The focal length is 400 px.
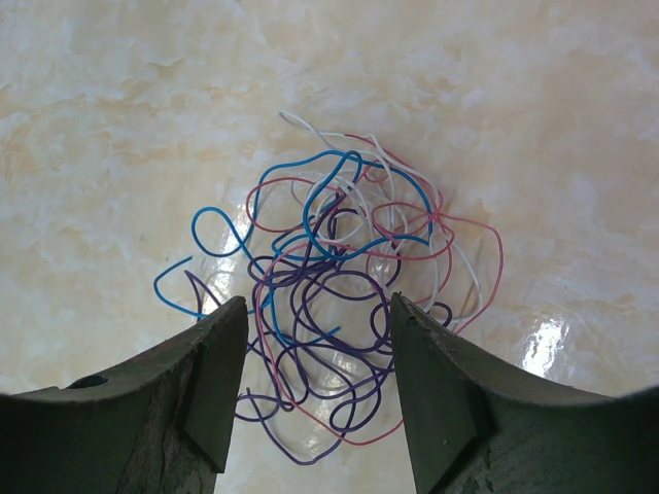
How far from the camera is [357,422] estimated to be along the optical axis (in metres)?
0.22

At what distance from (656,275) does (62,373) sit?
1.148ft

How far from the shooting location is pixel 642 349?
0.18 meters

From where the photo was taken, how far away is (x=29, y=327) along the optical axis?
11.01 inches

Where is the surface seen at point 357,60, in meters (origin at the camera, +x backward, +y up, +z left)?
(-0.228, 0.108, -0.016)

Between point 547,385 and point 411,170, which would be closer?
point 547,385

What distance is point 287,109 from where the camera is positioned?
237 millimetres

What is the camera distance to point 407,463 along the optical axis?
208 millimetres

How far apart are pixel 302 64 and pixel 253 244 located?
110mm

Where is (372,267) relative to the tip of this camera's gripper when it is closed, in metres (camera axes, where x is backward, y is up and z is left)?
(-0.070, 0.011, -0.027)

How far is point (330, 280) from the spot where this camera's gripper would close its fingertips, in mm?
75

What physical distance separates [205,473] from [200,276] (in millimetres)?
164

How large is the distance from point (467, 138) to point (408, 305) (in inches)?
4.63

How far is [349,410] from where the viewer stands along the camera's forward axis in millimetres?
217

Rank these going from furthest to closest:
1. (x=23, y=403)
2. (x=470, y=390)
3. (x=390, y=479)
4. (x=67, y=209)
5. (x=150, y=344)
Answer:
1. (x=67, y=209)
2. (x=150, y=344)
3. (x=390, y=479)
4. (x=470, y=390)
5. (x=23, y=403)

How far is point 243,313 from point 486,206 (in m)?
0.14

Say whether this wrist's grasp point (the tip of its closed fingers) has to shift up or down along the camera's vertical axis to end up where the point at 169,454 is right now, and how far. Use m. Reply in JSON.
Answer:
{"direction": "down", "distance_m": 0.017}

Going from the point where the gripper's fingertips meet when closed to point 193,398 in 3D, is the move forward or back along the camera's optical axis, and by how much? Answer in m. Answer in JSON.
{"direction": "back", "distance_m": 0.064}

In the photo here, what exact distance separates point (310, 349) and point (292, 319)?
0.76 inches

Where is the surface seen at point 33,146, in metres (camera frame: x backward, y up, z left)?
(-0.288, 0.075, 0.214)

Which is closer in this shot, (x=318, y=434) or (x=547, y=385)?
(x=547, y=385)

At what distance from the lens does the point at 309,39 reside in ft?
0.77

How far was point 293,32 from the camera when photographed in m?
0.24

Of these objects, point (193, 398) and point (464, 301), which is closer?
point (193, 398)

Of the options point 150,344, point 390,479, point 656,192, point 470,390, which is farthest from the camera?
point 150,344

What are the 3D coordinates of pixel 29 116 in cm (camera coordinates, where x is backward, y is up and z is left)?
(-29.1, 9.8, 21.9)

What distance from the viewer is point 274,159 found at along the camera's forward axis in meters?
0.24
